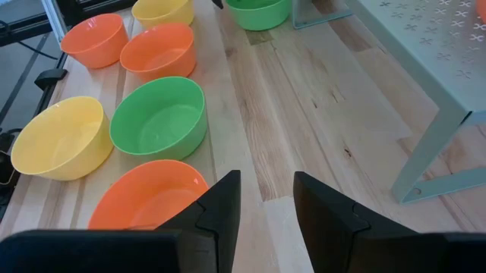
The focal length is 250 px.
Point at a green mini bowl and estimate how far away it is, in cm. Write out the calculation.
Pixel: (159, 121)
Edge pixels: (112, 118), (206, 118)
Size in the image = 206 - 112 = 94 px
Physical size: about 11.8 cm
Distance = focal length * physical size / size in the image = 250 * 11.8 / 94 = 31.4 cm
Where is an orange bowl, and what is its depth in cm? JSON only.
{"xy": [161, 186], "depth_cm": 26.8}
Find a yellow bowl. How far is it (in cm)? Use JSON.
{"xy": [63, 146], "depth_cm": 35.0}
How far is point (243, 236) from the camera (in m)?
0.24
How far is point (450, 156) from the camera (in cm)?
24.0
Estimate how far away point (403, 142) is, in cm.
25.8
